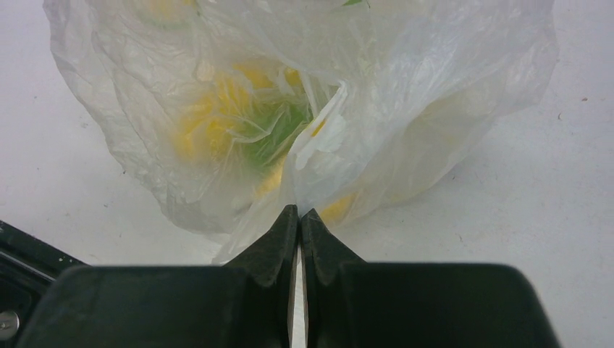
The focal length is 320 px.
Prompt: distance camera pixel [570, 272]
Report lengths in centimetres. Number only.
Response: 27.3

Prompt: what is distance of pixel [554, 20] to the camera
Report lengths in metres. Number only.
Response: 0.319

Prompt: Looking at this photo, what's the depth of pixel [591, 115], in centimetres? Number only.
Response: 29.6

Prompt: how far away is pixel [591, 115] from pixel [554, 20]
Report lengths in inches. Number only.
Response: 4.2

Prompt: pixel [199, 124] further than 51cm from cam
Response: no

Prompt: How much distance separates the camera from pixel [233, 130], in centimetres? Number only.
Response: 24.4

